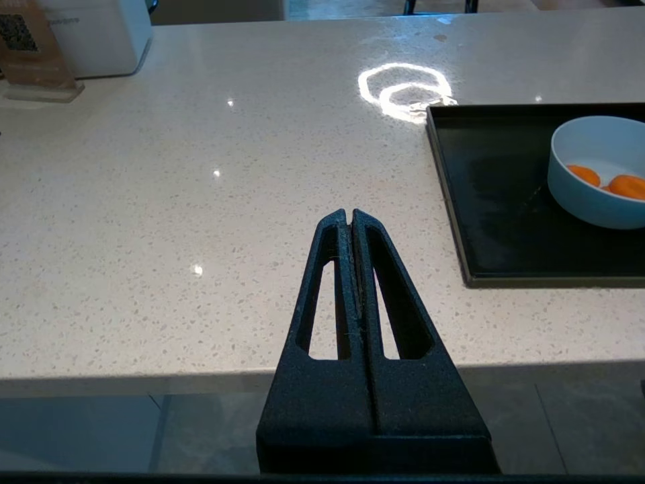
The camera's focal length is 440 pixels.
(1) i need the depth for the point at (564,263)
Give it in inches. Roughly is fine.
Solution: About 15 in.
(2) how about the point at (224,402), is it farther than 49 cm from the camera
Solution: Yes.
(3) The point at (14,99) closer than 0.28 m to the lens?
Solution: No.
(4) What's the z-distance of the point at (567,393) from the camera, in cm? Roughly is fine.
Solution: About 114 cm.
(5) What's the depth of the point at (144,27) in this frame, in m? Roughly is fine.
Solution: About 0.62 m.
